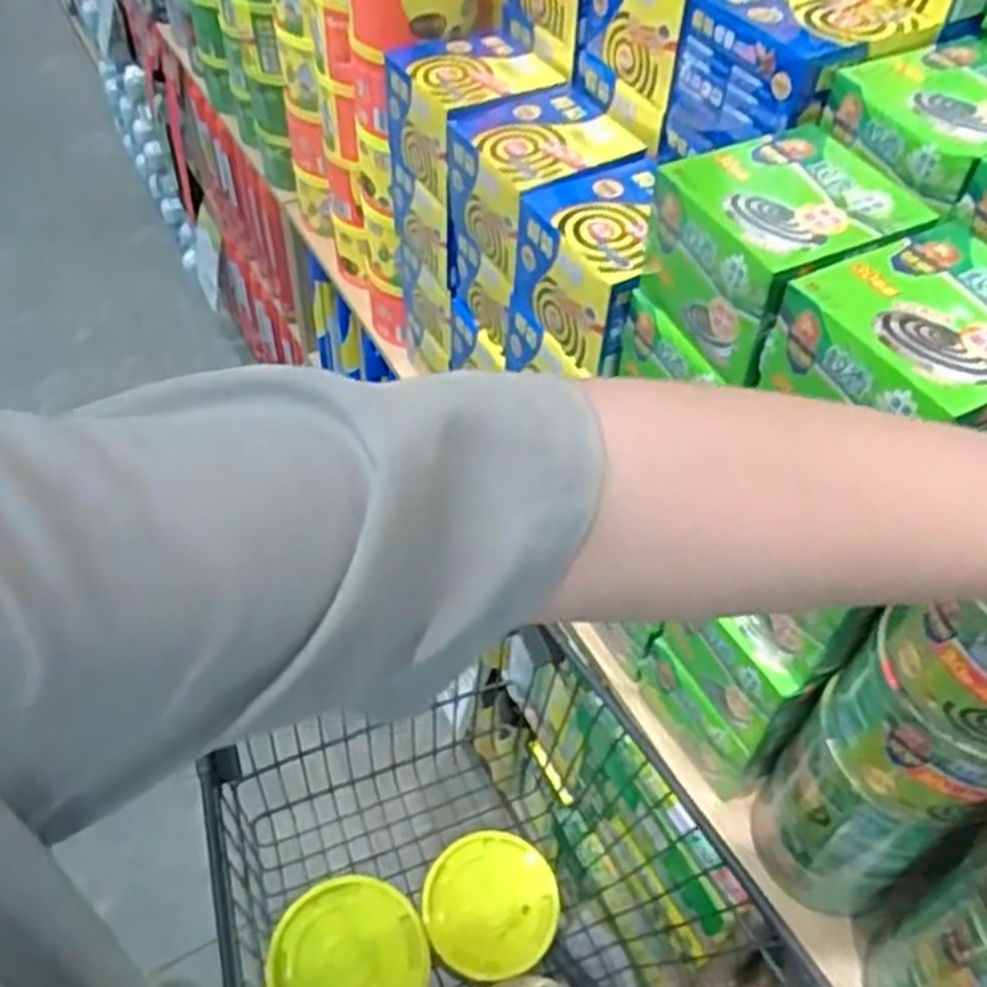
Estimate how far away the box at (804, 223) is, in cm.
63.1
